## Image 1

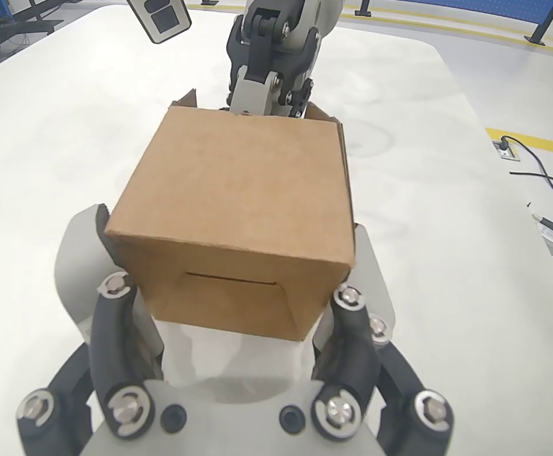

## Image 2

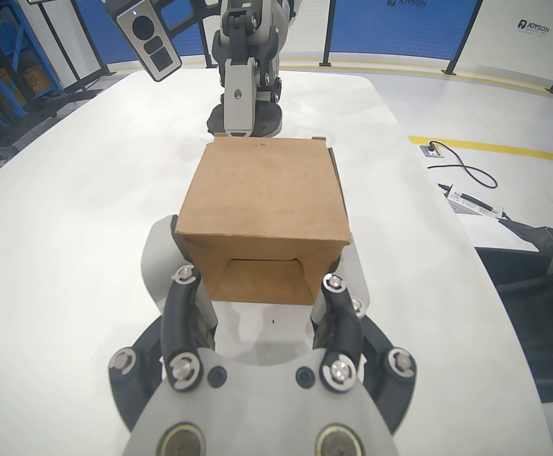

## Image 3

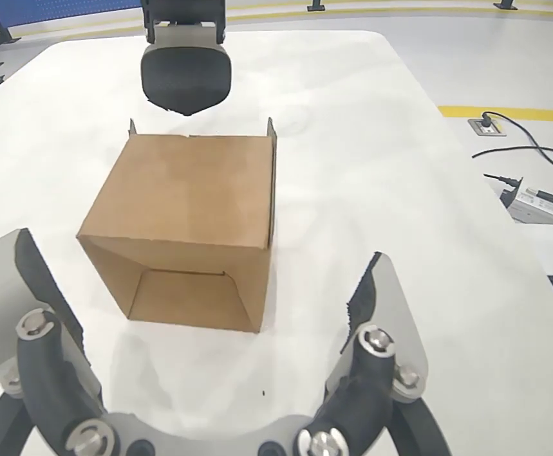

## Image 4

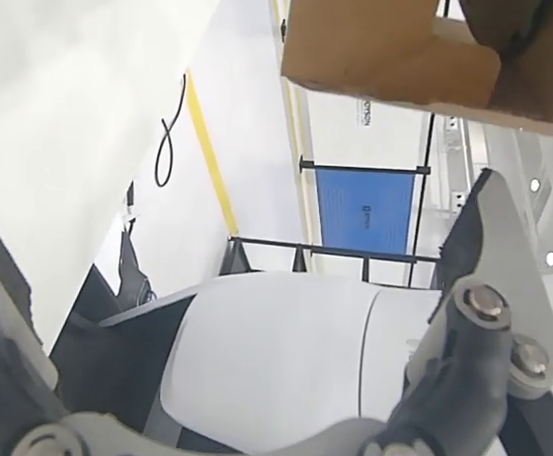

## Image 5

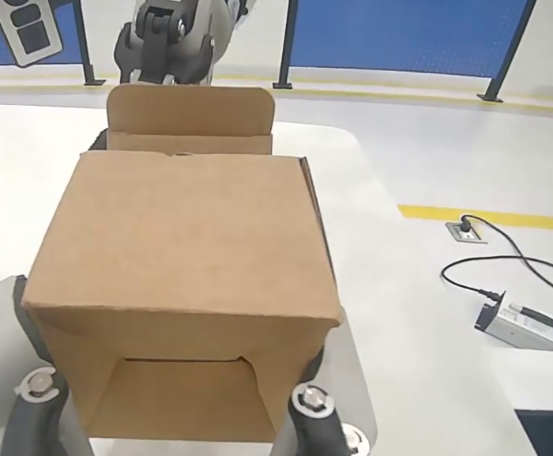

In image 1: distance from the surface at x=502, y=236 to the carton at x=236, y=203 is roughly 21.7 cm
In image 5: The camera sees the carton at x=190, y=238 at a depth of 10.4 cm.
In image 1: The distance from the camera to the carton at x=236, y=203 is 9.8 cm.
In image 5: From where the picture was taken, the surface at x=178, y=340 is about 9.4 cm away.
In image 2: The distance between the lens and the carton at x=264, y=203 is 10.1 cm.
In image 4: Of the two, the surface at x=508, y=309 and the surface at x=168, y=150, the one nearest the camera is the surface at x=508, y=309.
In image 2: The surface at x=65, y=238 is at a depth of 19.0 cm.
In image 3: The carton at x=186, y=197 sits 13.4 cm from the camera.
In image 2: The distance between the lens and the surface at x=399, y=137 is 30.4 cm.
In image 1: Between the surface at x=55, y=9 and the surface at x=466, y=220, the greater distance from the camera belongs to the surface at x=55, y=9.
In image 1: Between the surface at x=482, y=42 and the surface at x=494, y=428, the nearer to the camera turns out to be the surface at x=494, y=428.
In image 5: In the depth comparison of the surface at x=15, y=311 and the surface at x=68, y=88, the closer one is the surface at x=15, y=311.
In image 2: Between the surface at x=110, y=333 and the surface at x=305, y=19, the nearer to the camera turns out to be the surface at x=110, y=333.
